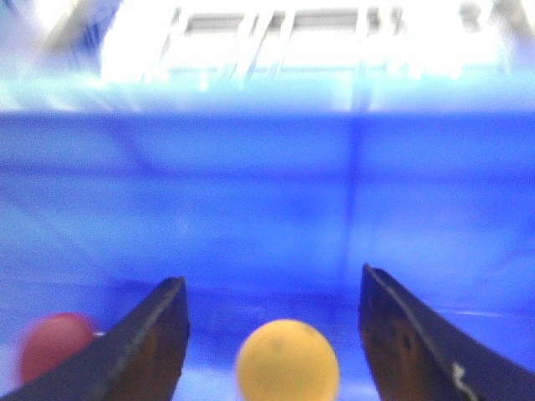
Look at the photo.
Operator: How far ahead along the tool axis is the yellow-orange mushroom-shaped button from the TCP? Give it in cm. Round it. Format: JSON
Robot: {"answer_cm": 3}
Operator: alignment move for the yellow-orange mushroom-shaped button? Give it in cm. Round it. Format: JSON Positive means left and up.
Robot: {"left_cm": -1, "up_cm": -5}
